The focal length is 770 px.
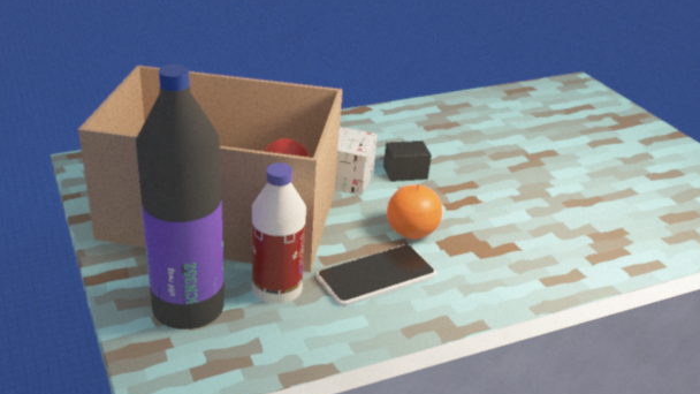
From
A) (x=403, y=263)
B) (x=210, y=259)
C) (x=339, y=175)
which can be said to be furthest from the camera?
(x=339, y=175)

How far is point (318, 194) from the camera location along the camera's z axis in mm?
974

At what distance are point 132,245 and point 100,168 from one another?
12.1cm

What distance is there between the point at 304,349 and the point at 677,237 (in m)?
0.587

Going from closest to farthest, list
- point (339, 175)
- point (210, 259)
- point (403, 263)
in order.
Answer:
point (210, 259), point (403, 263), point (339, 175)

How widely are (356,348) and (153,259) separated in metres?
0.254

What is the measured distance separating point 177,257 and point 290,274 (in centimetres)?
15.2

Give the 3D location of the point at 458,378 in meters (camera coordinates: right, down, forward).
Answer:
(0.106, 0.177, 0.757)

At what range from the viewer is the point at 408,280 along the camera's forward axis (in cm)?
99.5

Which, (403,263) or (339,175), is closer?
(403,263)

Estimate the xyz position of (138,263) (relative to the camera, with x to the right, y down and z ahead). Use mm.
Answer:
(-277, 87, 996)

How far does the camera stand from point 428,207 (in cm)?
104.5

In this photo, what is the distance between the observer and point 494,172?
125.4cm

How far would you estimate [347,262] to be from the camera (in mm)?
1017

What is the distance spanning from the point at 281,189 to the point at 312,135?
0.253 m

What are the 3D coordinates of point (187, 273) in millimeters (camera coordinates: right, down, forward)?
(-182, 86, 855)

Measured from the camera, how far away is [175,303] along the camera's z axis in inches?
34.57

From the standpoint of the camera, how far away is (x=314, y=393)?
0.687 metres

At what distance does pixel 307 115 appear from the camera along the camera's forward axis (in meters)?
1.105

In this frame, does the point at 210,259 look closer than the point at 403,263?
Yes

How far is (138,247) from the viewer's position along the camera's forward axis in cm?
102.5

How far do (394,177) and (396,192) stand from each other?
13.7 cm

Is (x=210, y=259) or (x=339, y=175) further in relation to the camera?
(x=339, y=175)
